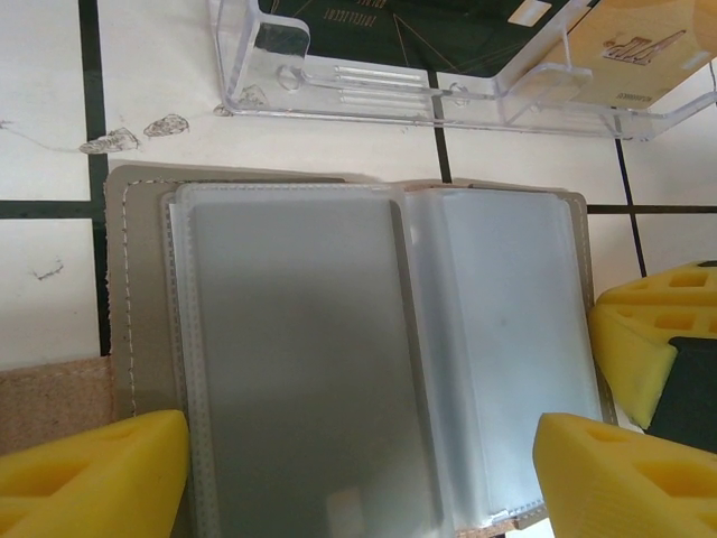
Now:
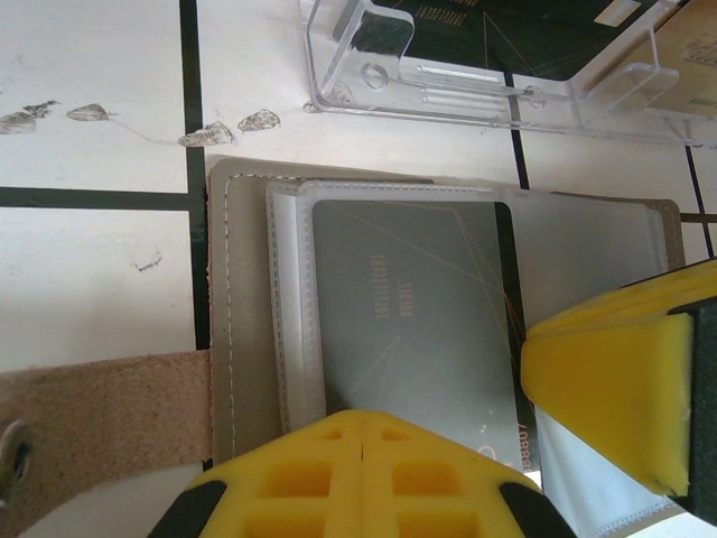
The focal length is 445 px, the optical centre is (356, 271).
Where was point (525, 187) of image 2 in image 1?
[448, 182]
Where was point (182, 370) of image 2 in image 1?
[83, 377]
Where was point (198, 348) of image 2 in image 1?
[102, 354]
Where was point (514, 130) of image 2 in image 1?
[438, 128]
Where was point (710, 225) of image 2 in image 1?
[638, 216]
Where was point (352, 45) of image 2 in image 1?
[259, 49]
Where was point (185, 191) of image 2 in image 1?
[88, 198]
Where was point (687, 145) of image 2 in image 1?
[617, 138]
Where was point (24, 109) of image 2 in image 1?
out of view
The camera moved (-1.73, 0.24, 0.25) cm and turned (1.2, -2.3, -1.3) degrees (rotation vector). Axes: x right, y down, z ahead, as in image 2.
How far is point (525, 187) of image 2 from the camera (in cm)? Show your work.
In image 1: (448, 182)
Lens distortion: small
With the camera's turn undone = (448, 182) rotated by (-1.2, 2.3, 1.3) degrees = (468, 193)
Parallax in x = 468 − 525 = -57 px
Pixels from centre = 468 − 356 = 112 px
Depth = (focal length × move right − pixels from centre × move ahead) / parallax = (445 × (-1.73) − 112 × 0.25) / (-57) = (-769.85 − 28) / (-57) = -797.85 / (-57) = 14.0 cm
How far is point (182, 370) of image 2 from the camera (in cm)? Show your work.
In image 1: (83, 377)
Lens distortion: small
With the camera's turn undone = (83, 377) rotated by (-1.2, 2.3, 1.3) degrees = (103, 378)
Parallax in x = 103 − 182 = -79 px
Pixels from centre = 103 − 356 = -253 px
Depth = (focal length × move right − pixels from centre × move ahead) / parallax = (445 × (-1.73) − (-253) × 0.25) / (-79) = (-769.85 − (-63.25)) / (-79) = -706.6 / (-79) = 8.9 cm
